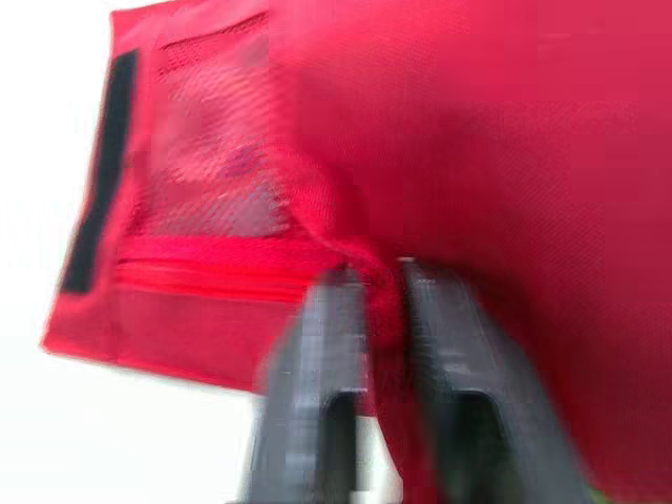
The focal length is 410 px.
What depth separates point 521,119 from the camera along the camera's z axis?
2.71 inches

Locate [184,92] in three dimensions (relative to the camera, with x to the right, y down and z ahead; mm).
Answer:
(-59, -62, 161)

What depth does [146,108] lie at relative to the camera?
0.564 ft

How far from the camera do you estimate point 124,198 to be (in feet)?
0.54

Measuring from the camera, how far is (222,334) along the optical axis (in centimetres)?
12.4

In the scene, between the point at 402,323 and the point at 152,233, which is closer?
the point at 402,323

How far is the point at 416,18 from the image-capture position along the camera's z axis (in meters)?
0.07

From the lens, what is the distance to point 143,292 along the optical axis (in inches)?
5.53

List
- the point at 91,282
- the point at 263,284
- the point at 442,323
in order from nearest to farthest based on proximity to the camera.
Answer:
the point at 442,323
the point at 263,284
the point at 91,282

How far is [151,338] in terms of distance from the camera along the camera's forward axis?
14.2 cm

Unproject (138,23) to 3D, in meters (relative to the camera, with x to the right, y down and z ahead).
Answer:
(-0.091, -0.105, 0.188)

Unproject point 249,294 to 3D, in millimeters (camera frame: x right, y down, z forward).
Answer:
(-24, 13, 116)

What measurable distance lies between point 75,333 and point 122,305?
0.112 ft

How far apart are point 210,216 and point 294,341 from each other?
0.264 feet

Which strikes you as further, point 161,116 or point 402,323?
point 161,116

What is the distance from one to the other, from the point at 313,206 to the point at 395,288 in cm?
2.6

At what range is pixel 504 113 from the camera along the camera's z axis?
70 mm

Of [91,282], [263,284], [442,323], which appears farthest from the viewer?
[91,282]

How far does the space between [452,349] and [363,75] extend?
0.05 m

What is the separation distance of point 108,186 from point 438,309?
0.16 meters

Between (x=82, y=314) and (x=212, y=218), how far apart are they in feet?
0.24

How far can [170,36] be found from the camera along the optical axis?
0.17 meters

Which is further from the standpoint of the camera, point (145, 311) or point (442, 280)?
point (145, 311)
